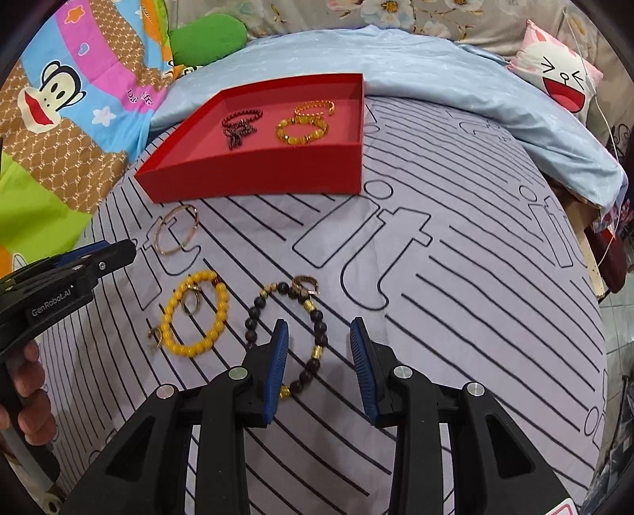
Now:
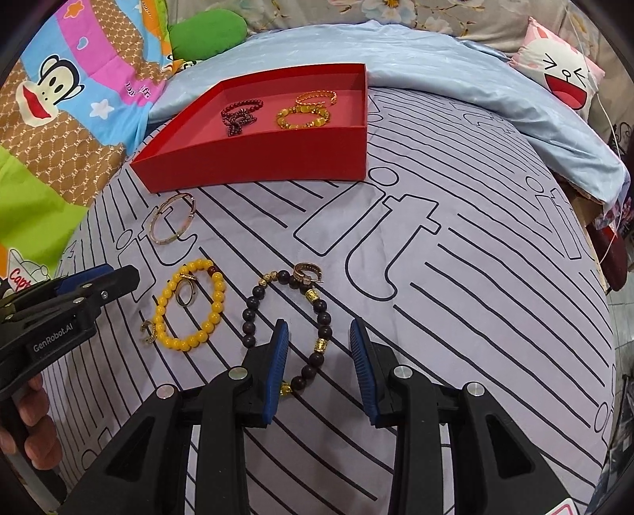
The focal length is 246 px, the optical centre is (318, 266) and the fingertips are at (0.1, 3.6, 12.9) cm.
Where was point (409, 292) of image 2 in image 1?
[400, 303]
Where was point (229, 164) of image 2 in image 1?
[231, 177]
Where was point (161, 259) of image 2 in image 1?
[166, 269]
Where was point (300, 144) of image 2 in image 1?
[298, 159]
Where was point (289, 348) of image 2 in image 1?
[288, 351]
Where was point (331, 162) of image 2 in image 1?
[328, 176]
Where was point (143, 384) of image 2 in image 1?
[151, 387]
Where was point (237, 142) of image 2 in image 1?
[239, 157]
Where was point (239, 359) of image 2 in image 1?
[239, 360]
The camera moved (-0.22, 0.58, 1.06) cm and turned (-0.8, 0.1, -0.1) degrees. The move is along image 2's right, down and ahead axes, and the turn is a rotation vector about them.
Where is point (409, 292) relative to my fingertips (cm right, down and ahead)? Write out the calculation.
Match in image 1: (400, 303)
Lens distortion: small
Without the rotation = (400, 303) rotated by (0.8, -0.1, 0.1) degrees = (399, 300)
Disparity in x = 399 - 409 = -10 px
Pixels from centre = 399 - 318 = 81 px
Depth = (focal length × move right - pixels from centre × move ahead) / disparity = (246 × (-0.22) - 81 × 1.06) / (-10) = (-54.12 - 85.86) / (-10) = -139.98 / (-10) = 14.0 cm
Right of the camera ≈ 5.5 cm
Down from the camera ≈ 1.6 cm
From the fingertips = (right, down, depth) - fingertips = (5.5, 1.6, 14.0) - (0.1, 3.6, 12.9) = (5.4, -2.0, 1.1) cm
Between the fingers? no
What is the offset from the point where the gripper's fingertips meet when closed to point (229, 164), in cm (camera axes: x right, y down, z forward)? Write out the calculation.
Match in image 1: (231, 177)
Lens distortion: too large to triangulate
Depth ≈ 18.7 cm
Right of the camera ≈ -7.6 cm
Down from the camera ≈ -8.8 cm
From the fingertips = (right, down, depth) - fingertips = (-7.6, -8.8, 18.7) - (0.1, 3.6, 12.9) = (-7.7, -12.4, 5.8) cm
Between the fingers? no
